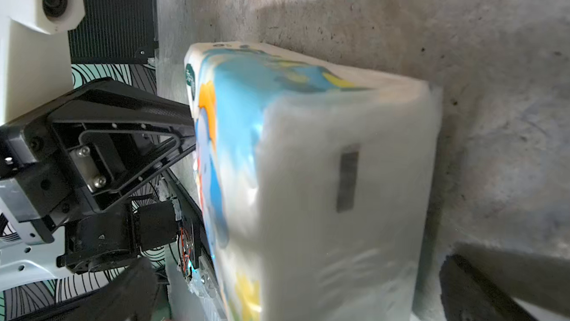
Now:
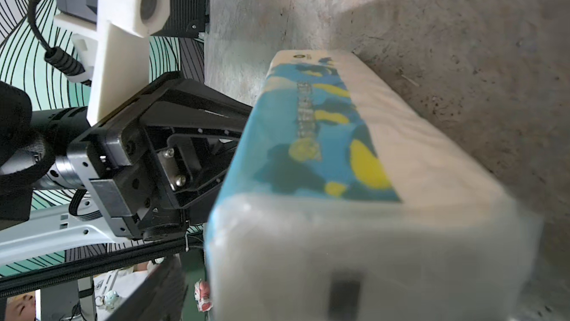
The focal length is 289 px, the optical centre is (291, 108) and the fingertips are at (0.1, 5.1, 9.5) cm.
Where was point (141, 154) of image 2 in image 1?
[50, 152]
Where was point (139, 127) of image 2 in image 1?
[46, 124]
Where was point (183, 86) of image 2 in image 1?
[107, 87]
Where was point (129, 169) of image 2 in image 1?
[37, 168]
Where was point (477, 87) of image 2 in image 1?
[334, 48]
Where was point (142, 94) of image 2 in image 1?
[60, 97]
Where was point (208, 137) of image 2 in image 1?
[130, 133]
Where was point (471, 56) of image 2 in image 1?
[328, 25]
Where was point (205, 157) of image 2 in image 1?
[132, 160]
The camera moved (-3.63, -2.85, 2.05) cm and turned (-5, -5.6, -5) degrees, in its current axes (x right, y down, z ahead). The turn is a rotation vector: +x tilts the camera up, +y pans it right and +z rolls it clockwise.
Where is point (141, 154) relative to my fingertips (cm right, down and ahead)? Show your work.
Match in image 1: (50, 152)
Lens distortion: small
Corrected for the turn = (50, 152) rotated by (5, 5.6, 5) degrees = (94, 106)
Parallax in y = 106 - 154 = -48 px
Pixels from centre = 106 - 108 = -2 px
Depth = (focal length * move down - pixels from centre * move ahead) / parallax = (289 * (-2.85) - (-2) * 2.05) / (-48) = (-823.65 - (-4.1)) / (-48) = -819.55 / (-48) = 17.1 cm
Right of the camera: about -9.0 cm
Down from the camera: about 2.6 cm
From the fingertips = (right, down, depth) - fingertips = (-9.0, 2.6, 17.1) - (0.1, 5.1, 9.5) = (-9.1, -2.5, 7.6) cm
Between the fingers? no
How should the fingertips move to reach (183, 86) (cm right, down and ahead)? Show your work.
Match in image 1: (107, 87)
Lens distortion: small
Corrected for the turn = (107, 87) rotated by (5, 5.6, 5) degrees = (146, 49)
Parallax in x = 146 - 183 = -37 px
Pixels from centre = 146 - 291 = -145 px
Depth = (focal length * move right - pixels from centre * move ahead) / parallax = (289 * (-3.63) - (-145) * 2.05) / (-37) = (-1049.07 - (-297.25)) / (-37) = -751.82 / (-37) = 20.3 cm
Right of the camera: about -7.7 cm
Down from the camera: about -1.4 cm
From the fingertips = (right, down, depth) - fingertips = (-7.7, -1.4, 20.3) - (0.1, 5.1, 9.5) = (-7.8, -6.5, 10.8) cm
Between the fingers? no
